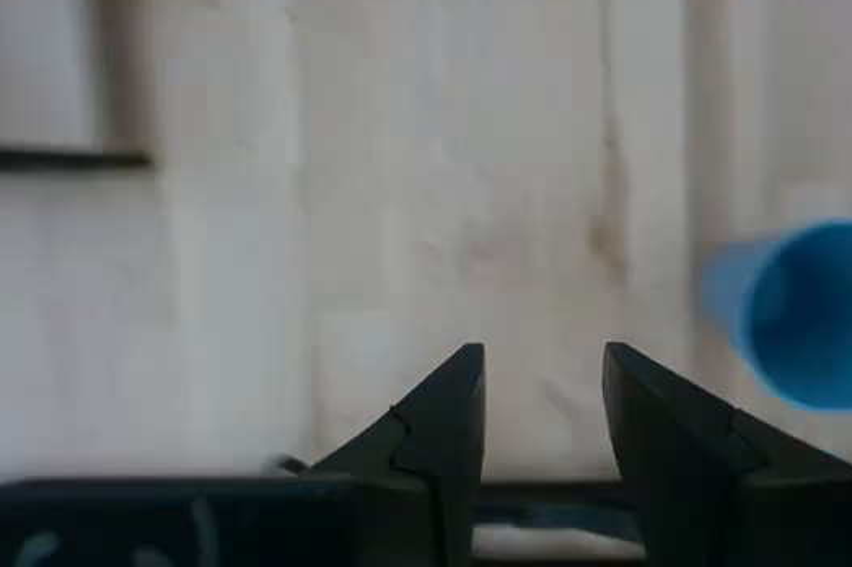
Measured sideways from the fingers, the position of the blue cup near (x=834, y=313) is 163 millimetres right.
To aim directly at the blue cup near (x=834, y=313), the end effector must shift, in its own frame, down.
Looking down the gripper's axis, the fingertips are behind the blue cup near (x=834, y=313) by 151 millimetres.
